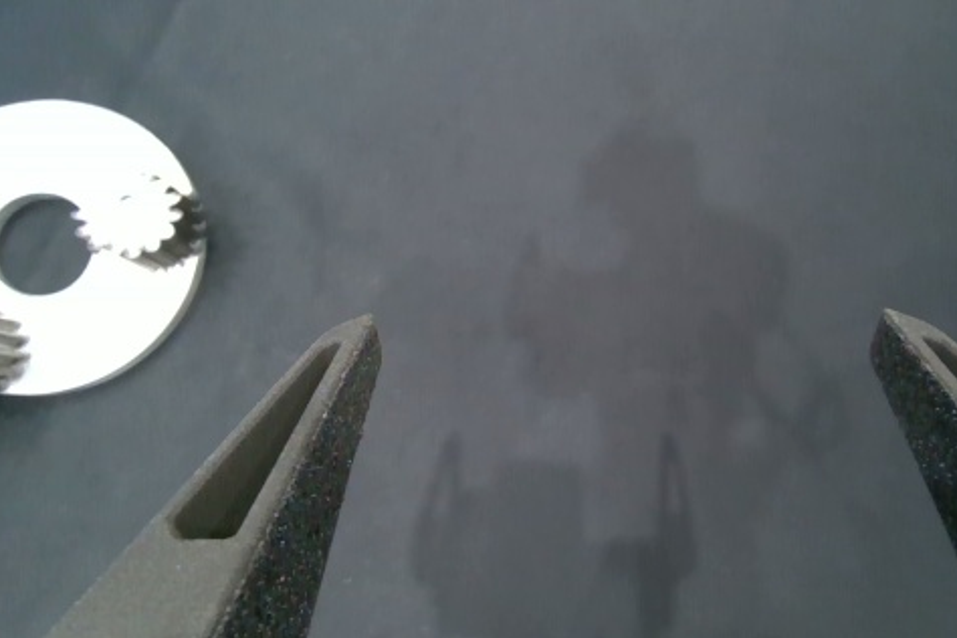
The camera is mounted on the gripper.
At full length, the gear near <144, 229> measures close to 0.05 m.
